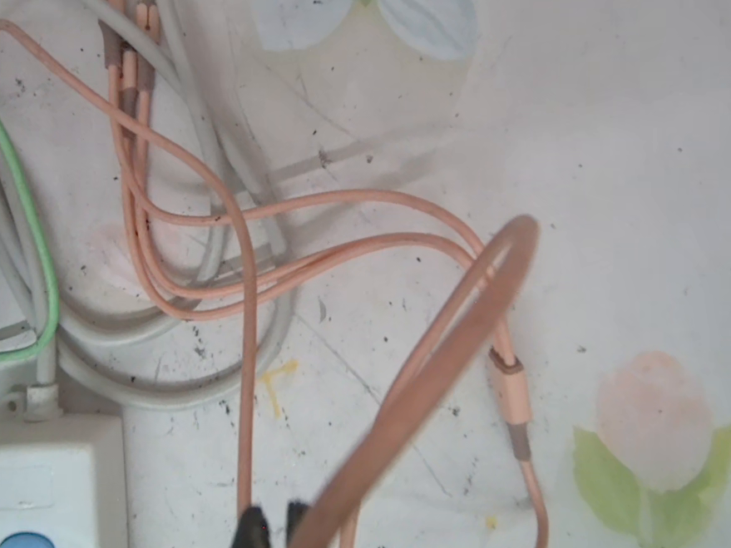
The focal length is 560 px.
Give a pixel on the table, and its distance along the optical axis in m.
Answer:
[619, 173], 0.224 m

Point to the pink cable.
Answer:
(412,364)

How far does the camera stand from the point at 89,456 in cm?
18.1

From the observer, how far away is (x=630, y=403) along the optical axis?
0.23 metres

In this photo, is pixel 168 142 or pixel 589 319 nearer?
pixel 168 142

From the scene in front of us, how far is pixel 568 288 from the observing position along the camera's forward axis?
224mm

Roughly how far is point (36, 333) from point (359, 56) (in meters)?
0.16

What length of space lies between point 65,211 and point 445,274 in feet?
0.49

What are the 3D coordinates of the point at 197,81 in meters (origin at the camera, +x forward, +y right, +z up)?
(0.203, -0.065, 0.069)

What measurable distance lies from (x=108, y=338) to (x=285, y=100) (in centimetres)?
10.8

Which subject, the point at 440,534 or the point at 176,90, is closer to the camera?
the point at 176,90

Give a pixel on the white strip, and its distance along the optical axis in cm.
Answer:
(41, 468), 17.9 cm

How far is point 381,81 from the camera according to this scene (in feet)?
0.70

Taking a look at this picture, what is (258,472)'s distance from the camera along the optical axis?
0.22 m

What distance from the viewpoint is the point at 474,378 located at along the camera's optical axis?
0.22 meters

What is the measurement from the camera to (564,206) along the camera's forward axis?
0.729 ft

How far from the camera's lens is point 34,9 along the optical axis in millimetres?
197

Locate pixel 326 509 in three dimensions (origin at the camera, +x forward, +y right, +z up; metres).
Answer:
(0.087, -0.007, -0.032)

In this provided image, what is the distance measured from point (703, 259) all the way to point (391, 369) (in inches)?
4.75
